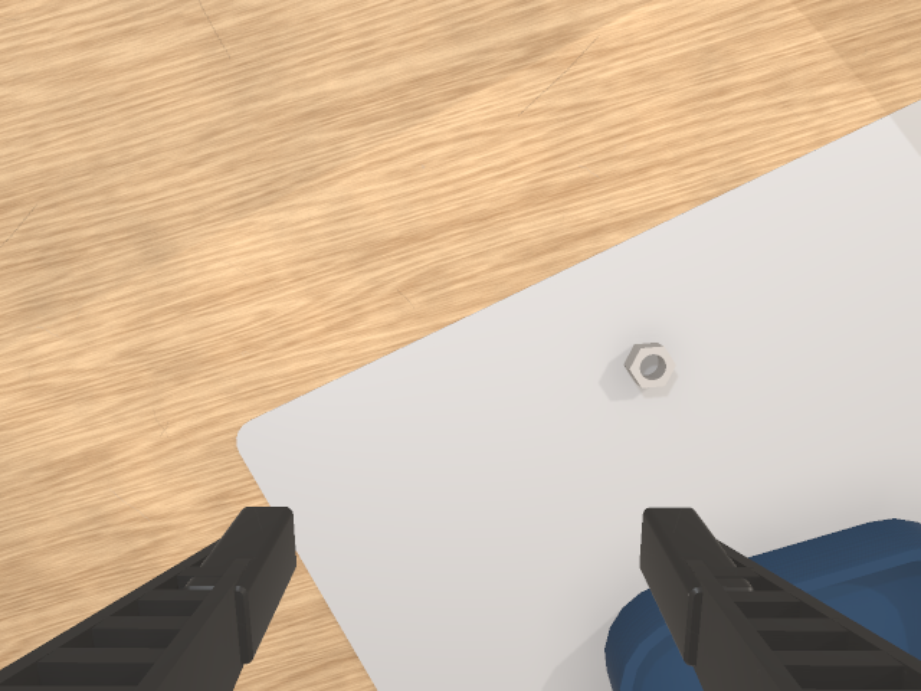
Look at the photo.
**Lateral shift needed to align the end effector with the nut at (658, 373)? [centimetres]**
For the fingers to line up with the nut at (658, 373), the hand should shift 9.2 centimetres right.

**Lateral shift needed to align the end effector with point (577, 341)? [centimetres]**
For the fingers to line up with point (577, 341), the hand should shift 5.3 centimetres right.

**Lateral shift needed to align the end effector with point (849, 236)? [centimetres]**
For the fingers to line up with point (849, 236), the hand should shift 18.1 centimetres right.

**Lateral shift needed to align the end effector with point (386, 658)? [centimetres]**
For the fingers to line up with point (386, 658), the hand should shift 4.2 centimetres left.

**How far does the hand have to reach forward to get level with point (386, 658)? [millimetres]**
The forward offset of point (386, 658) from the gripper's fingertips along the approach axis is 181 millimetres.

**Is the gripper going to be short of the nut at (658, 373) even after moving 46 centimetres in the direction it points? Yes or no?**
no

